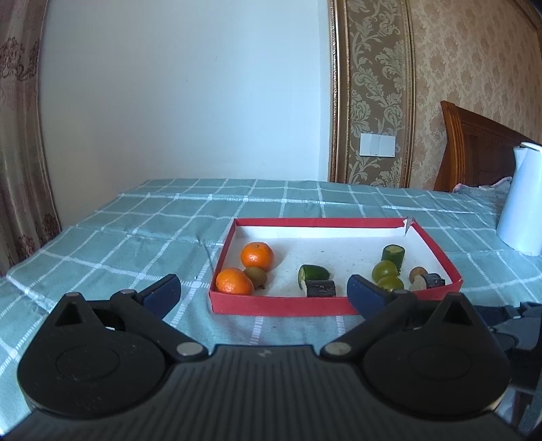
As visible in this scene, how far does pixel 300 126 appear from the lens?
3.042 feet

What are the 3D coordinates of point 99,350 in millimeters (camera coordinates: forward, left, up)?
(50, 44, -37)

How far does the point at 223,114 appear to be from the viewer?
0.875 m

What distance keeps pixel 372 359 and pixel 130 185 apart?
104.8 centimetres

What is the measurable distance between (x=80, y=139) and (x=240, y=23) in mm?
790

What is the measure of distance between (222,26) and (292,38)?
27.0 cm

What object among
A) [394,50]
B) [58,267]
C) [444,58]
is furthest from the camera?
[444,58]

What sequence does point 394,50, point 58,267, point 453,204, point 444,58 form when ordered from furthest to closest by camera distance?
point 444,58
point 394,50
point 453,204
point 58,267

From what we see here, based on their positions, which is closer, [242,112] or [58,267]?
[58,267]

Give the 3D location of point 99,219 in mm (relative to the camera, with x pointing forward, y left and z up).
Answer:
(486, 373, -13)

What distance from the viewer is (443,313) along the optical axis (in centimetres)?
6.8

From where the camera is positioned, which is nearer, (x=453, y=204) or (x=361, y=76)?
(x=453, y=204)

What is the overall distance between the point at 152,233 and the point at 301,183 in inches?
17.03

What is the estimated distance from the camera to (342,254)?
1.200ft

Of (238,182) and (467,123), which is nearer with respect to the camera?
(238,182)

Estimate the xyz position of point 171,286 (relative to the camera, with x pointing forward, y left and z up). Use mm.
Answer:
(124, 49, -38)

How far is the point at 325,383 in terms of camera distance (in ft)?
0.154

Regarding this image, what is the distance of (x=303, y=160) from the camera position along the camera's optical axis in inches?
38.53

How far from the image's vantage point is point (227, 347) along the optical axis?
0.198ft

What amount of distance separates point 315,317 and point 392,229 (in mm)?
245

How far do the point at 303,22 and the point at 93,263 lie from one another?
102.7cm

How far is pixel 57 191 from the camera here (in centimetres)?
86.3

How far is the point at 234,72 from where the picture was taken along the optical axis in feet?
2.692
